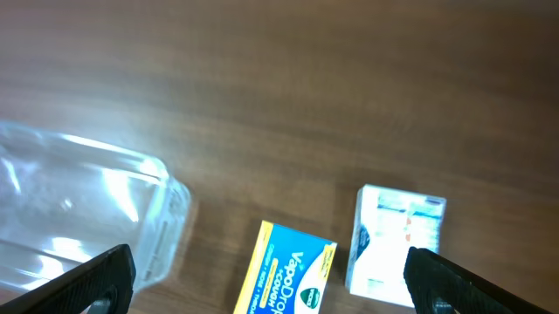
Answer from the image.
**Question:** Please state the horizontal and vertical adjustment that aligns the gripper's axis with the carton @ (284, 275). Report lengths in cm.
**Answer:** Shift 0.6 cm right and 15.3 cm down.

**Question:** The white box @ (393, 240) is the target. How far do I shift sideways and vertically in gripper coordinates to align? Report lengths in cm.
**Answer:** It's 11.1 cm right and 11.6 cm down.

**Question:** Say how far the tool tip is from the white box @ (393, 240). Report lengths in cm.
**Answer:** My estimate: 21.5 cm.

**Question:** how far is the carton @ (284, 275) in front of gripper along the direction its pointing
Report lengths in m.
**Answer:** 0.134 m forward.

